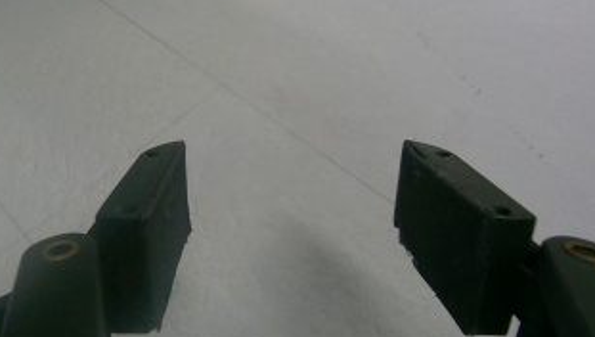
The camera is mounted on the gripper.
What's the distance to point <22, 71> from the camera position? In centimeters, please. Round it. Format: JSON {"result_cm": 17}
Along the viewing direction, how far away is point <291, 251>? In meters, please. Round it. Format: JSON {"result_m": 0.14}
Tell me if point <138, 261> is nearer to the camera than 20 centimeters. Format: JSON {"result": true}
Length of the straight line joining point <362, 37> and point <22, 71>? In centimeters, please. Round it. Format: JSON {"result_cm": 15}
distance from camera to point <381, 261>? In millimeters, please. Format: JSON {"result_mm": 139}
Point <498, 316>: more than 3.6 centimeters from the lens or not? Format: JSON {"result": true}
